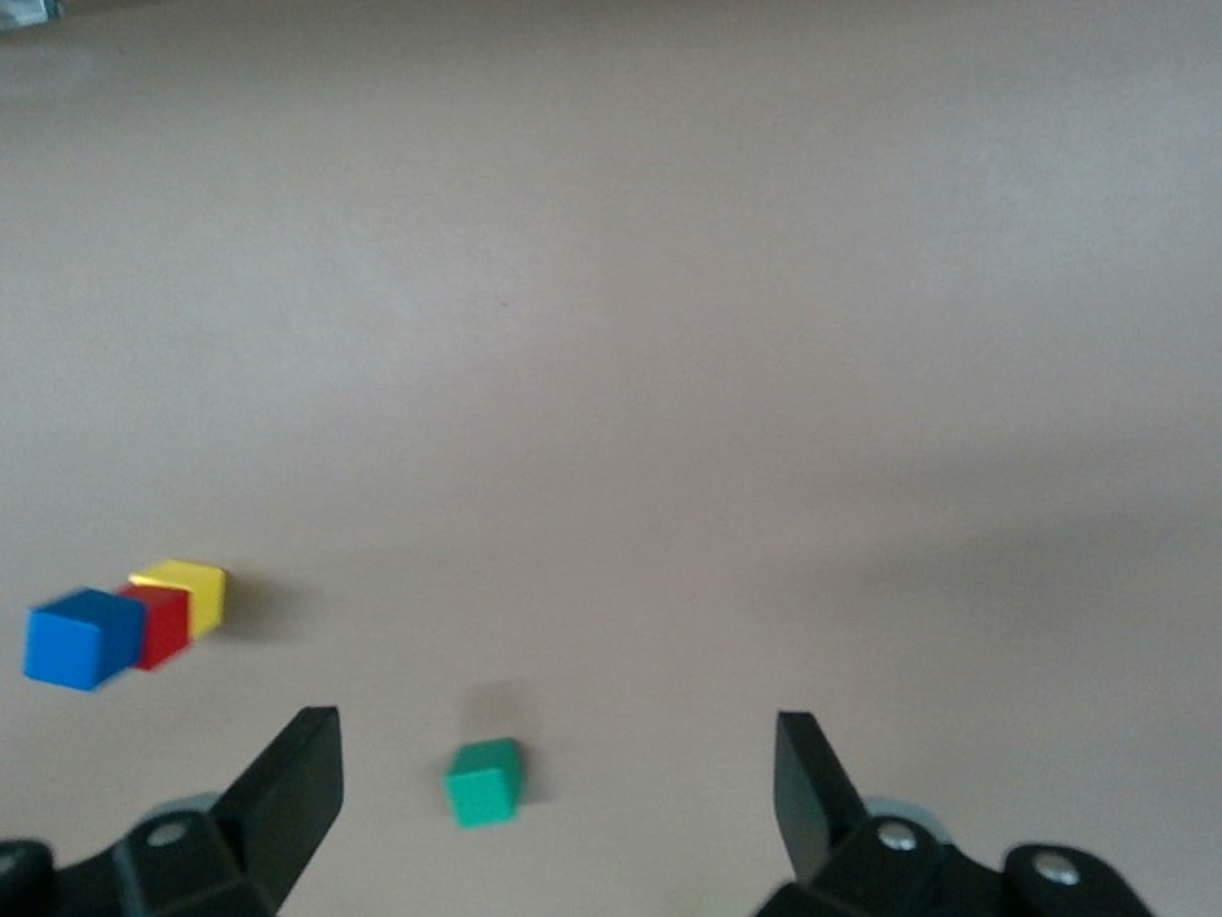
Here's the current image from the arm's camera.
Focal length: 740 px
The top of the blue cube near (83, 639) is 5.7 inches above the tabletop.
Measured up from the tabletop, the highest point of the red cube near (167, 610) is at 3.9 inches.
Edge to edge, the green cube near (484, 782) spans 2.5 inches.
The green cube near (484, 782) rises 1.8 inches from the tabletop.
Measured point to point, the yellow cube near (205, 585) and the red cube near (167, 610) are 2.2 inches apart.
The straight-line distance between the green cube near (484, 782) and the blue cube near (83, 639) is 12.2 inches.
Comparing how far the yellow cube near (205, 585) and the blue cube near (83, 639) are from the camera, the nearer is the blue cube.
